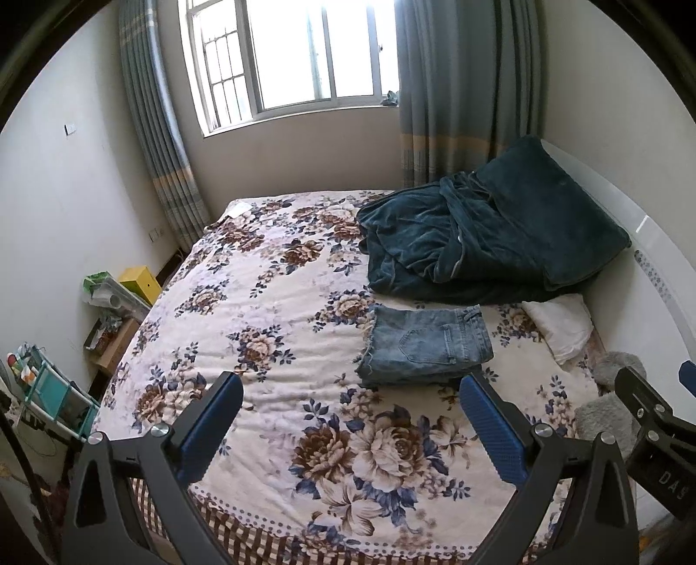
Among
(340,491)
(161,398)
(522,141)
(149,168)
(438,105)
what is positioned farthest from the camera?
(149,168)

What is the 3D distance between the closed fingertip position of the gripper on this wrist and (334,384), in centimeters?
66.7

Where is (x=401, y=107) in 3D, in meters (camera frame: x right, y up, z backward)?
(0.341, 1.181, -1.332)

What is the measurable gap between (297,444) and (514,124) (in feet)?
6.65

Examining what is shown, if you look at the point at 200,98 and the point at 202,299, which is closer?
the point at 202,299

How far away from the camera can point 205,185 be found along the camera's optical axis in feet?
6.67

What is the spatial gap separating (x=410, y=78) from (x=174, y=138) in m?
1.84

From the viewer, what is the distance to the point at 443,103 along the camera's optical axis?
1258 millimetres

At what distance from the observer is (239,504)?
0.49 m

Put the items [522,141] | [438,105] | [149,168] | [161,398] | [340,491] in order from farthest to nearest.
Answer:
[149,168] > [438,105] > [522,141] > [161,398] > [340,491]

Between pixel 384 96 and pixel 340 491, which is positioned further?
pixel 384 96

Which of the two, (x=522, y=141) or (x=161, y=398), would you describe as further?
(x=522, y=141)

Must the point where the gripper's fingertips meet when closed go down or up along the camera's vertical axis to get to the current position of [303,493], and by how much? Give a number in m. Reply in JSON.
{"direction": "down", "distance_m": 0.457}

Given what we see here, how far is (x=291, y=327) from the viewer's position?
92.0 centimetres

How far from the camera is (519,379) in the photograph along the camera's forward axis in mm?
686

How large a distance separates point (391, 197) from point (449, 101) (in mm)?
867

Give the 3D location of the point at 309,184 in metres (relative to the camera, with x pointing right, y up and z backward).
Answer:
(-0.295, 0.871, -1.926)

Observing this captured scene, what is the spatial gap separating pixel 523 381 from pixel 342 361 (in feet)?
1.93

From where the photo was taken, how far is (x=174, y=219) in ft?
6.89

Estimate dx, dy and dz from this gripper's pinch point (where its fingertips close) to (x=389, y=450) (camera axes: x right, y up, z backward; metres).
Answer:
(0.108, -0.362, -0.469)

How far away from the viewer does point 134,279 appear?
1.53 metres

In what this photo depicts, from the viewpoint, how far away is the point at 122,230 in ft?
5.27

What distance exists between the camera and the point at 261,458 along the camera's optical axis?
1.951 ft

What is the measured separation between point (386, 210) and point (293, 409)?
0.91 metres

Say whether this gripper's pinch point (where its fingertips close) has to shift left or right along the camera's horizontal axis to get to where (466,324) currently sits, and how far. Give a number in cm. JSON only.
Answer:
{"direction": "right", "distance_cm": 33.1}

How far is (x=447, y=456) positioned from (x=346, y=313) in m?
0.58

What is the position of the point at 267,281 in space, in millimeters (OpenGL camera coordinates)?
(-340, 61, -1106)
